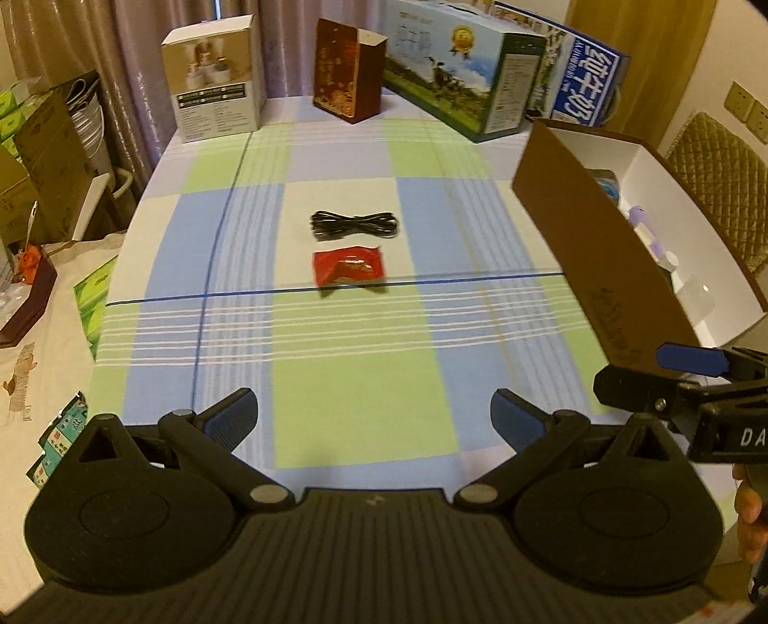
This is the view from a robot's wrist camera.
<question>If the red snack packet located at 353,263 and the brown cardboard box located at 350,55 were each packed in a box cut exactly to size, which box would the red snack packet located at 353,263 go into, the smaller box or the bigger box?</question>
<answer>the smaller box</answer>
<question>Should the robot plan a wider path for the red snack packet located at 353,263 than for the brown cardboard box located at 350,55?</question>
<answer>no</answer>
